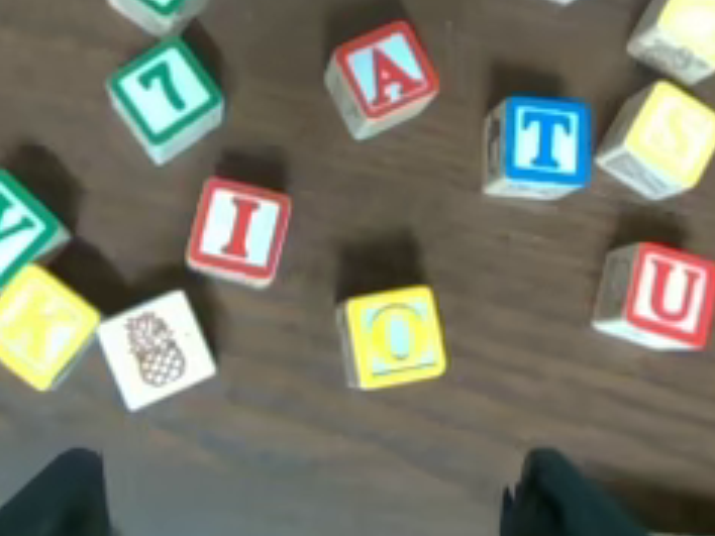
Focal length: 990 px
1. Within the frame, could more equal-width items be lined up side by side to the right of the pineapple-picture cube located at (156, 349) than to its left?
Yes
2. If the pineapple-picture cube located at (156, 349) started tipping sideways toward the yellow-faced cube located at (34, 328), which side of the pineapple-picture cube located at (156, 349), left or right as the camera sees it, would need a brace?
Left
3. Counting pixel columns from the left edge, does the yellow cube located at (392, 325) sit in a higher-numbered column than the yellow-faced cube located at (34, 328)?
Yes
